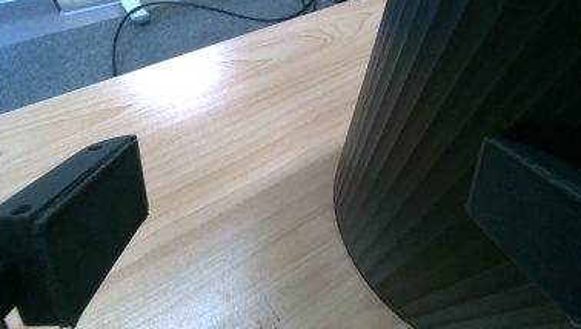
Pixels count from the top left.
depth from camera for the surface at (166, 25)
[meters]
1.320 m
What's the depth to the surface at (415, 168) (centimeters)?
12.7 cm
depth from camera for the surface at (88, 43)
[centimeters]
120.8 cm
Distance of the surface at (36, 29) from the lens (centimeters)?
121.2 cm
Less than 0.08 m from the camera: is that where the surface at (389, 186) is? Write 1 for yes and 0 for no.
0
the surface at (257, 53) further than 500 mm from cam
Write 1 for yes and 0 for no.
0
